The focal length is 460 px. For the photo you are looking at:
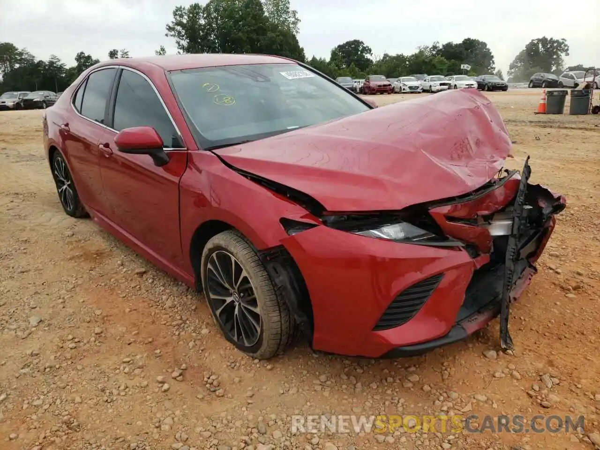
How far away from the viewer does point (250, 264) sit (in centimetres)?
237

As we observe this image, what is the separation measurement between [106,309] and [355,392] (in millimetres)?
1873

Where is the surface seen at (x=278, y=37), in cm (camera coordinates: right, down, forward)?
(-254, -2189, 5422)

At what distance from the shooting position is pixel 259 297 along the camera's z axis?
236 cm

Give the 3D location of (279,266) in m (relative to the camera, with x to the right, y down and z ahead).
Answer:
(-0.10, 0.20, 2.26)

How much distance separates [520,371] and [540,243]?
0.80 metres

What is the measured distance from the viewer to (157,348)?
2809 millimetres

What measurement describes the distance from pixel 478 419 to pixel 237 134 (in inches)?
79.5

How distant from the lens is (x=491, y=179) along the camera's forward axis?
2.42 meters

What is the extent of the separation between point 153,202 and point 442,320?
6.31 feet

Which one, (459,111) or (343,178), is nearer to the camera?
(343,178)

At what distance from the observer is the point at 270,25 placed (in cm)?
5491

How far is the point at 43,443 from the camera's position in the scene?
7.07ft

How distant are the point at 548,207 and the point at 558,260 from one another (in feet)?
3.93

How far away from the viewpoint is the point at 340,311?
2.12m

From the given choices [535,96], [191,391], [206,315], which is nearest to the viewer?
[191,391]

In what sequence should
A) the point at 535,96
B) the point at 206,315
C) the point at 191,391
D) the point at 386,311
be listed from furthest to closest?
the point at 535,96 > the point at 206,315 > the point at 191,391 > the point at 386,311

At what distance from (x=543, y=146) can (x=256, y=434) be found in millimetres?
7781

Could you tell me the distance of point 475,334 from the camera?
8.85 feet

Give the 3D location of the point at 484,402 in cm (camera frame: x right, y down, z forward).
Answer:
(89, 85, 224)

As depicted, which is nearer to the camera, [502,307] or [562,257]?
[502,307]

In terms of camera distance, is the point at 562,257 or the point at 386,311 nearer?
the point at 386,311

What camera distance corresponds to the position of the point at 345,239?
204 cm
